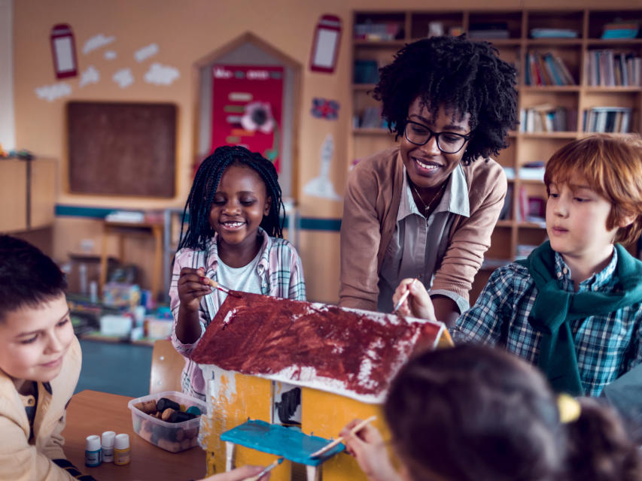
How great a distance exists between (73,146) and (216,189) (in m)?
5.33

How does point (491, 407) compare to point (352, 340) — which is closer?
point (491, 407)

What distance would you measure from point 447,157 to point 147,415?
1014 mm

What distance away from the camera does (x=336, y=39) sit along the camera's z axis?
5.74 m

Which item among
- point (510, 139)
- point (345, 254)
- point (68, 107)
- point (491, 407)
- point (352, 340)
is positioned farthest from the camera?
point (68, 107)

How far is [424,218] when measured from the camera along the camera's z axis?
1.89 meters

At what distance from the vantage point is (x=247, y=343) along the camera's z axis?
4.12 ft

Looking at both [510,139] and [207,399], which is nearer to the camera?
[207,399]

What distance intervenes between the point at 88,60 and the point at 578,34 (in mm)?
4762

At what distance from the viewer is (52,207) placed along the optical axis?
6.58 m

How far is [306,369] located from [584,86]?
4863mm

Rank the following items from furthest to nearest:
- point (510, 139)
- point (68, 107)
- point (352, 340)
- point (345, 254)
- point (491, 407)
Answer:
1. point (68, 107)
2. point (510, 139)
3. point (345, 254)
4. point (352, 340)
5. point (491, 407)

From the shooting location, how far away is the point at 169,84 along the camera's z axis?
20.3ft

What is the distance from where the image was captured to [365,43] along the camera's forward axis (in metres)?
5.48

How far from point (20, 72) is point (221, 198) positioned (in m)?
5.91

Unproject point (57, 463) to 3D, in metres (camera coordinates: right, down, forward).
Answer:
(-0.54, 0.46, 1.27)

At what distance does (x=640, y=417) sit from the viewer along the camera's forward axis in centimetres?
127

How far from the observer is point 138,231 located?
6.03 metres

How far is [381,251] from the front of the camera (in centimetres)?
194

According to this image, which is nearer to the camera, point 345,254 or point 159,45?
point 345,254

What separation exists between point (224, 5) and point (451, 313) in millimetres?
5092

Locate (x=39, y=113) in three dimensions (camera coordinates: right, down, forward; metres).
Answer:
(-3.00, -1.35, 6.58)

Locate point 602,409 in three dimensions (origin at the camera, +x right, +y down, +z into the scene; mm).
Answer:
(405, 243, 880)
